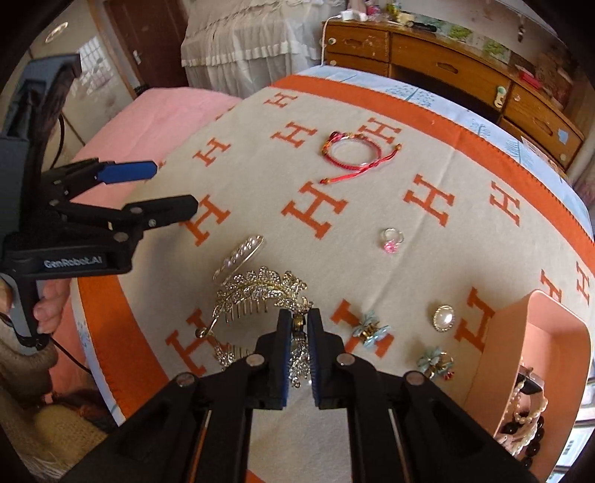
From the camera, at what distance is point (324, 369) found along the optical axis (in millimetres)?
71

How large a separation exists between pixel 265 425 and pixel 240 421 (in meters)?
0.105

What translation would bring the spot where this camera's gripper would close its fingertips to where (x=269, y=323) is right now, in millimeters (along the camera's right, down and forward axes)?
(-21, 11, 25)

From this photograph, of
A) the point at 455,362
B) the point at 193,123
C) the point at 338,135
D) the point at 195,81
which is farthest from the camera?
the point at 195,81

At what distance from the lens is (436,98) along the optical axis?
0.277 metres

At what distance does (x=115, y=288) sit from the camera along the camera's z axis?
0.190 meters

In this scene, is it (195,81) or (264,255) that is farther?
(195,81)

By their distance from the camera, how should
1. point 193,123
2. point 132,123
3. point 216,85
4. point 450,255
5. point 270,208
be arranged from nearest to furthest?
point 450,255 → point 270,208 → point 193,123 → point 132,123 → point 216,85

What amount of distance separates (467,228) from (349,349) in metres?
0.149

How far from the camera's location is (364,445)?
38 mm

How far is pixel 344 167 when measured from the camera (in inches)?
8.24

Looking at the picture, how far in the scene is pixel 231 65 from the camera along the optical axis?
1046mm

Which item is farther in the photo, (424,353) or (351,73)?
(351,73)

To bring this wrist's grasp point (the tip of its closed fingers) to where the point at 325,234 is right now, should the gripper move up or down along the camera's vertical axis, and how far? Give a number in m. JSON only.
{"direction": "up", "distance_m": 0.054}

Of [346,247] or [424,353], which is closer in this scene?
[424,353]

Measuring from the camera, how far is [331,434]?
114mm

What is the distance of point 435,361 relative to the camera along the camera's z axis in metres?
0.115

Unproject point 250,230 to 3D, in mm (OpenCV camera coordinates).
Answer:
(-41, -22, 193)

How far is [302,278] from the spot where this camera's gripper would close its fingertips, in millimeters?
42

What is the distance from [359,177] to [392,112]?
0.512 ft

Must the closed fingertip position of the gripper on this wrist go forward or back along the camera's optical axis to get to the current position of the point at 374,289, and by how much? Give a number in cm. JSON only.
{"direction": "forward", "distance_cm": 2.5}

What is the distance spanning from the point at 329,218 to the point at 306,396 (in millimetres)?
138

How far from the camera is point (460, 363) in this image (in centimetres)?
11.8

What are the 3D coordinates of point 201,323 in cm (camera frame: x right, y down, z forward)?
(-7.5, 5.2, 16.2)

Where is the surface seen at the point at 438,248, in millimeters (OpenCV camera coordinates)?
(114, -6, 160)

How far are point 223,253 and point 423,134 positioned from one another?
0.887ft

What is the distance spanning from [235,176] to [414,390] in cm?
23.9
